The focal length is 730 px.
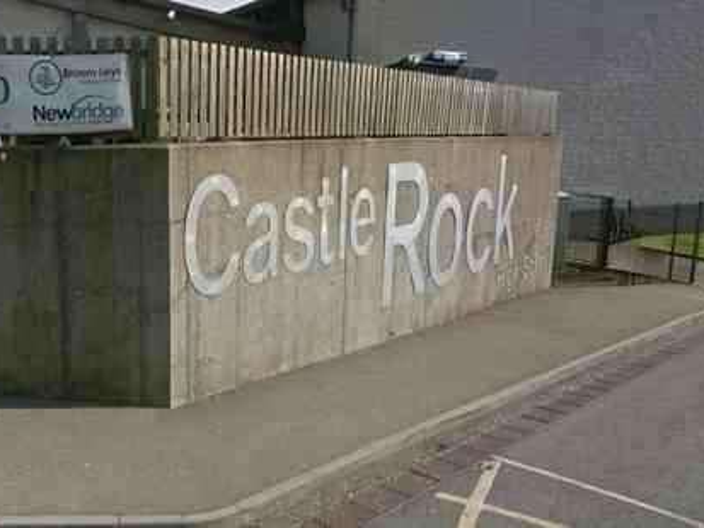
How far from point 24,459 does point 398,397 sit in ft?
9.72

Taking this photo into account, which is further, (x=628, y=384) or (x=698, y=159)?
(x=698, y=159)

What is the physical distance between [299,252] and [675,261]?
12165 mm

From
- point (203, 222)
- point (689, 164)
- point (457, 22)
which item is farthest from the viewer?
point (689, 164)

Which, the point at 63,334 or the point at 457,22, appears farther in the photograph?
the point at 457,22

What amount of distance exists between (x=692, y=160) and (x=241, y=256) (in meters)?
18.1

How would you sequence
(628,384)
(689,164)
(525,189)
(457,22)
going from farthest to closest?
(689,164), (457,22), (525,189), (628,384)

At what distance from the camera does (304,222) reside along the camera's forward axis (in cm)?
668

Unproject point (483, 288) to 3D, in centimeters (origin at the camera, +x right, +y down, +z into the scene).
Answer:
(175, 33, 990)

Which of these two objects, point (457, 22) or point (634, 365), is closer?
point (634, 365)

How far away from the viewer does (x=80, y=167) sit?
535 cm

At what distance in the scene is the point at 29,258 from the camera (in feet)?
17.9

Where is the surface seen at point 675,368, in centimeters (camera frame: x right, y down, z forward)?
(352, 114, 814)

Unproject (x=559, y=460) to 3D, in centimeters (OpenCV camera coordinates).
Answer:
(150, 142, 536)

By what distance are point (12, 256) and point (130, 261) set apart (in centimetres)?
92

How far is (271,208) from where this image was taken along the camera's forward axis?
6316mm

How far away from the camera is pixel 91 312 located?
5534 millimetres

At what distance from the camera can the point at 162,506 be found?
13.3 ft

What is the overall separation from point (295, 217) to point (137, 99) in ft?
5.93

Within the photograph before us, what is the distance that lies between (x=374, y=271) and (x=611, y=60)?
44.0 feet

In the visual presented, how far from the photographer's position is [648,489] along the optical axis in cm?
494

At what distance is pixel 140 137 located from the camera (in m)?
5.45

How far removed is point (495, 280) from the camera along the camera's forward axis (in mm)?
10183
